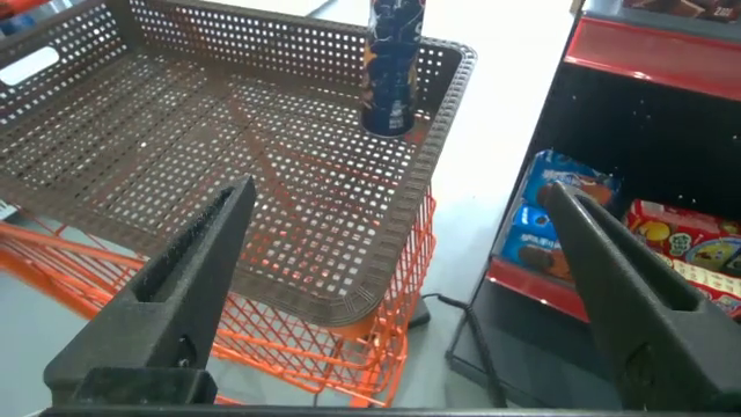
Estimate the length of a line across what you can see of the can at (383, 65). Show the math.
Actual size ≈ 5.0 cm
Opposite edges: (364, 64), (415, 69)
Size in pixels = √((415 - 364)² + (69 - 64)²) = 51 px
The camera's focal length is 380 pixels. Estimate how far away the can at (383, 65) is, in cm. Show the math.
Distance from the camera = focal length · actual size / size in pixels = 380 · 5.0 / 51 = 37.3 cm
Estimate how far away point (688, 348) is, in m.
0.07
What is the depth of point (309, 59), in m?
0.49
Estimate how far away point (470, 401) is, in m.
0.91
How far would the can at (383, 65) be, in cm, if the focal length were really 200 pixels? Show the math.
Distance from the camera = focal length · actual size / size in pixels = 200 · 5.0 / 51 = 19.6 cm
